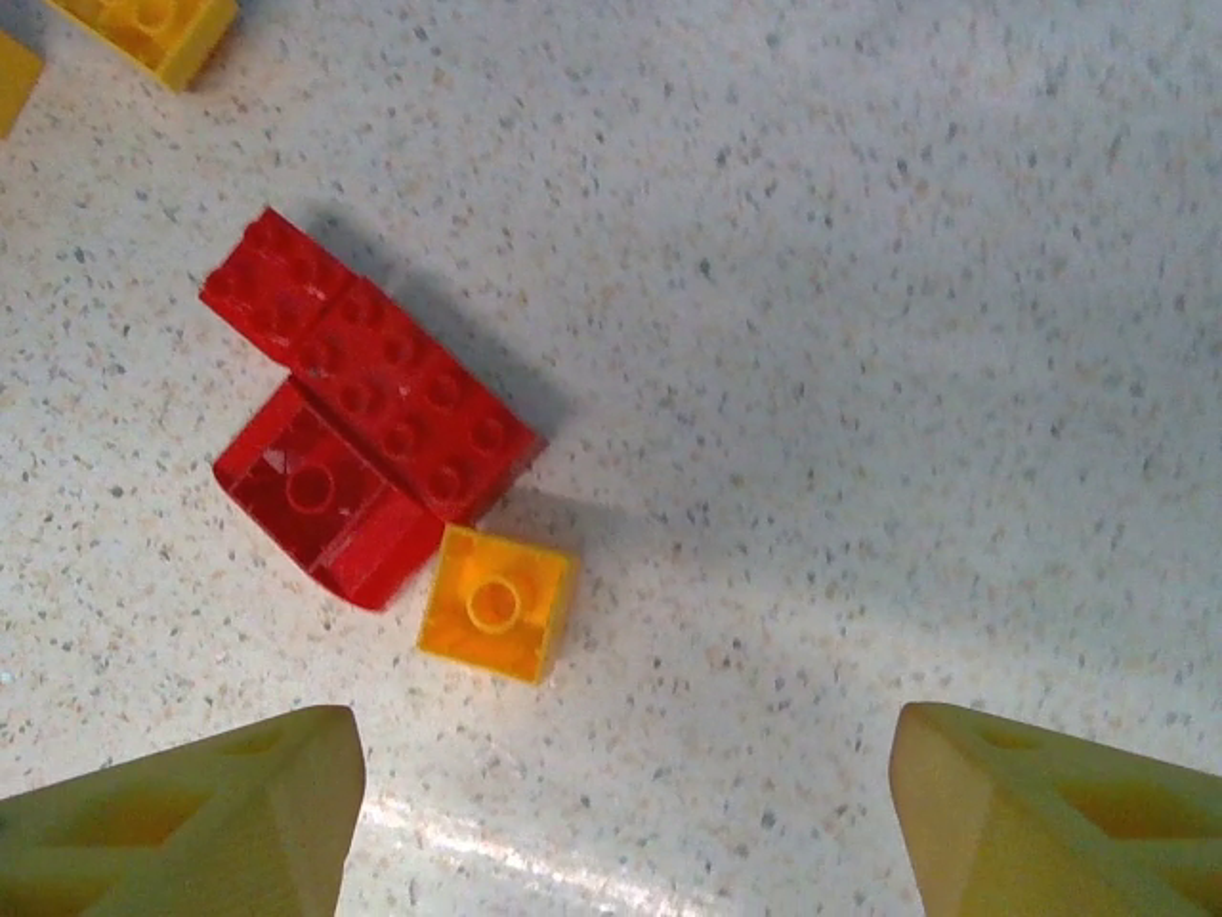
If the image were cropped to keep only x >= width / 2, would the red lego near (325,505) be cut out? yes
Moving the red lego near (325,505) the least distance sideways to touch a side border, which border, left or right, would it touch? left
